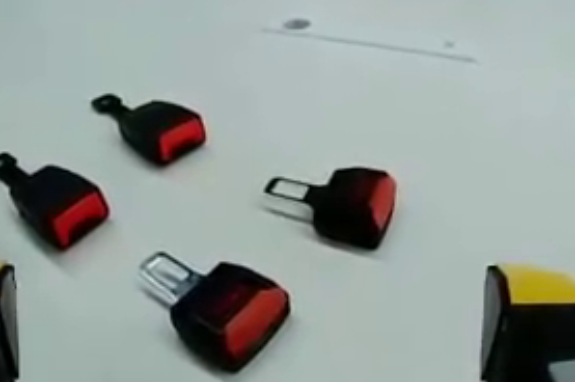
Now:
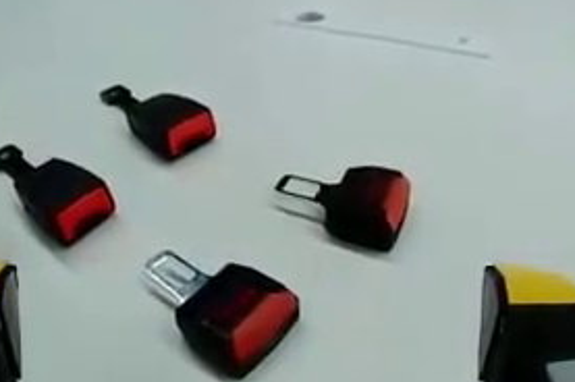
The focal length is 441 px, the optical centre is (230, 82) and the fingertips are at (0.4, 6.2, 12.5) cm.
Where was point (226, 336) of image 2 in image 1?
[218, 332]
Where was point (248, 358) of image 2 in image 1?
[240, 353]
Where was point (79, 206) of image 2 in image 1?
[74, 211]
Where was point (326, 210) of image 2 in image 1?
[314, 210]
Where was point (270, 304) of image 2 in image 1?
[262, 300]
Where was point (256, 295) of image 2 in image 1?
[248, 293]
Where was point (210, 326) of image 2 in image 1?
[204, 323]
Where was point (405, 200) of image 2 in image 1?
[392, 199]
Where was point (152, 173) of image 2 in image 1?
[144, 178]
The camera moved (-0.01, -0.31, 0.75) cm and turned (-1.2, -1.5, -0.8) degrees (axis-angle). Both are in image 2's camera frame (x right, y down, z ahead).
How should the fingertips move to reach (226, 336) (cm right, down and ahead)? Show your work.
Match in image 1: (218, 332)
Lens distortion: too large to triangulate
Depth by eye ~ 18.6 cm
Right of the camera ~ -0.2 cm
Down from the camera ~ 12.2 cm
Offset = (right, down, depth) - fingertips = (-0.2, 12.2, 18.6) - (0.4, 6.2, 12.5) = (-0.6, 6.0, 6.1) cm
Between the fingers? no
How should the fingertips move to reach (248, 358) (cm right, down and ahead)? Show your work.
Match in image 1: (240, 353)
Lens distortion: too large to triangulate
Depth by eye ~ 18.7 cm
Right of the camera ~ 0.9 cm
Down from the camera ~ 13.6 cm
Offset = (right, down, depth) - fingertips = (0.9, 13.6, 18.7) - (0.4, 6.2, 12.5) = (0.5, 7.4, 6.2) cm
Between the fingers? no
